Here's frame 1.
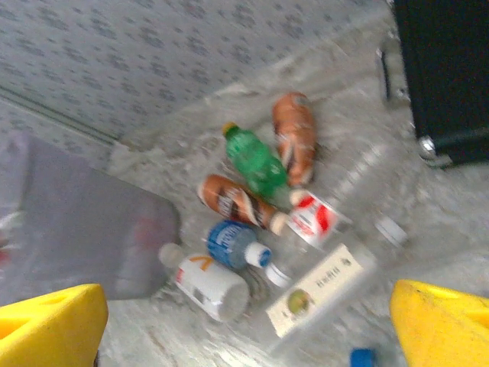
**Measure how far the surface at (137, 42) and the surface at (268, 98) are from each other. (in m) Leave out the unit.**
0.280

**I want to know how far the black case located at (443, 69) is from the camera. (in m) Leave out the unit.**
0.306

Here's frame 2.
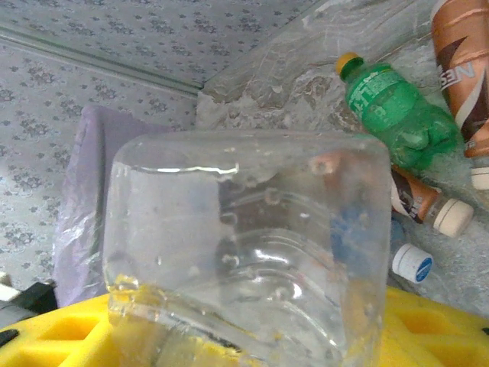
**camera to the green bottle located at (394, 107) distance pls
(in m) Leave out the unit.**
0.281

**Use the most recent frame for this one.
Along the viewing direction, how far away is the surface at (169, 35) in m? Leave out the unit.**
0.608

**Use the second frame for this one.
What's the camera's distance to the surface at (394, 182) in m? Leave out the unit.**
0.285

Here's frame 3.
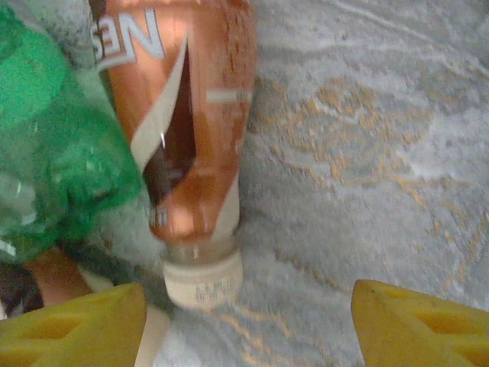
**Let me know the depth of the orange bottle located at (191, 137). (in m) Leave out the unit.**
0.095

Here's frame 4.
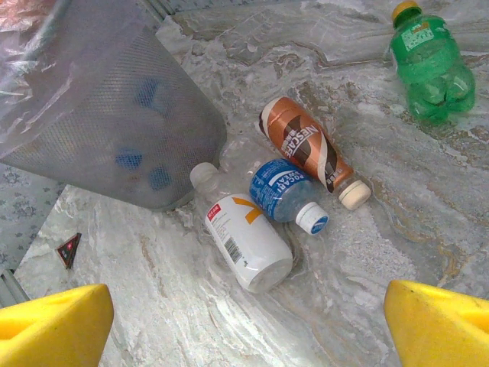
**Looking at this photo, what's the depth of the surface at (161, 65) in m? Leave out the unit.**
0.367

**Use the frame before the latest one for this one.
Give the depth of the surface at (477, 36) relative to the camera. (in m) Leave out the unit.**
0.125

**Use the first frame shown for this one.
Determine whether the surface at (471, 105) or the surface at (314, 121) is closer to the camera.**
surface at (471, 105)

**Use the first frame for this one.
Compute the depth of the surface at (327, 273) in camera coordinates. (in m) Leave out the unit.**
0.322

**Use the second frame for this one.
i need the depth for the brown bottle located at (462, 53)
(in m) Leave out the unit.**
0.234

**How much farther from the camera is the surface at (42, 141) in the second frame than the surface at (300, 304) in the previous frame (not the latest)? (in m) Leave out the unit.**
0.501

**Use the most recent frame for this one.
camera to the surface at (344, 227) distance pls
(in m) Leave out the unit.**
0.338

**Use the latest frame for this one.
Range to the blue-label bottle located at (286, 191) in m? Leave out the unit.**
0.321

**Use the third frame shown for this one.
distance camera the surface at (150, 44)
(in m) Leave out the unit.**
0.085

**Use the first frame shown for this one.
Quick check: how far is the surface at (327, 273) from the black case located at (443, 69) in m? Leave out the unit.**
0.245

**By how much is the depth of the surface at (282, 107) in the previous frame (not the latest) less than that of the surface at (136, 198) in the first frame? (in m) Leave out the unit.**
0.392

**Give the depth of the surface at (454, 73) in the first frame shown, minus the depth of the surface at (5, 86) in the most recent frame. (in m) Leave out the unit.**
0.081

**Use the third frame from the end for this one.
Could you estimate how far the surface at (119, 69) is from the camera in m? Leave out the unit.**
0.722

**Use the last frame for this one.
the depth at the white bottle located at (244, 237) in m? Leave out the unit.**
0.317

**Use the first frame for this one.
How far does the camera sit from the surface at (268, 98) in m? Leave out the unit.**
0.549

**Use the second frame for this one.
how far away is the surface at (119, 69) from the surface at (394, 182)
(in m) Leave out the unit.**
0.686

